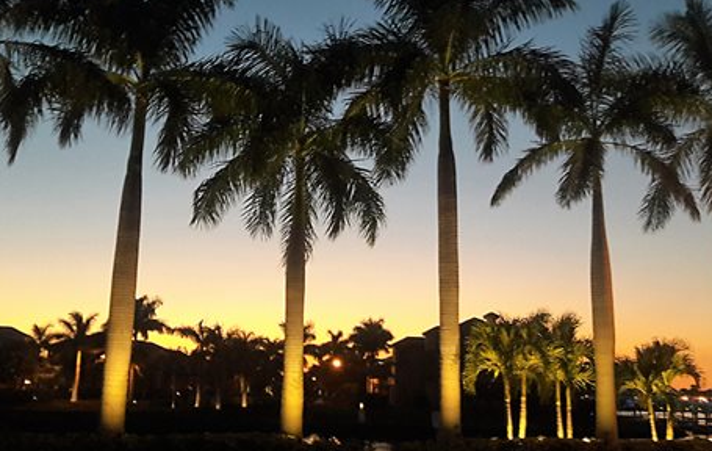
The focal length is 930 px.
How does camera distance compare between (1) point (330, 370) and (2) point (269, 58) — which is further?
(1) point (330, 370)

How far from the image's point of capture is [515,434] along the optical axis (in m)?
34.4

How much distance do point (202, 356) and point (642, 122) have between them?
152 feet

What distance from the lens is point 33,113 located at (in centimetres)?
1816

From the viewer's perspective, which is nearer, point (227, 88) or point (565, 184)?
point (227, 88)

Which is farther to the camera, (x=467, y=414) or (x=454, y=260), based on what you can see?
(x=467, y=414)

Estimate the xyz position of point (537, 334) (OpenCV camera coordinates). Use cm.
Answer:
(605, 362, 3111)

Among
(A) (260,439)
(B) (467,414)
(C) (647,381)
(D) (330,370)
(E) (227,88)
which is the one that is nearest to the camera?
(A) (260,439)

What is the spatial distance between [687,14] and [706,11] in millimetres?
437

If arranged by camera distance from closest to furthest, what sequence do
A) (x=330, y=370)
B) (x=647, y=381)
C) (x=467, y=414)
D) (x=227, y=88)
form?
(x=227, y=88)
(x=647, y=381)
(x=467, y=414)
(x=330, y=370)

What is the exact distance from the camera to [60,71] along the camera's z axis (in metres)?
17.8

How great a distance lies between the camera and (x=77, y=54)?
18007 mm

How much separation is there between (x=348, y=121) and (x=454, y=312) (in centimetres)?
461

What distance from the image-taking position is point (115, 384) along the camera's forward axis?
17.4 meters

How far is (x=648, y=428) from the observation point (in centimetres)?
3739

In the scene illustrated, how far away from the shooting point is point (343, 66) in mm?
18718

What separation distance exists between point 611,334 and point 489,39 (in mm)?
7390

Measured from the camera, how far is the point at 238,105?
19.4 m

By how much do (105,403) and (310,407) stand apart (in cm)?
2220

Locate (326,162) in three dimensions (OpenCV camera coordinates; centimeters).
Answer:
(-67, -142, 2094)

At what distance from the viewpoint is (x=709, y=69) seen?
69.6 ft

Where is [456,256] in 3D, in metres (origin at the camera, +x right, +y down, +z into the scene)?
(2.00, 0.61, 18.64)

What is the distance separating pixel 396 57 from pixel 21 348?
155ft
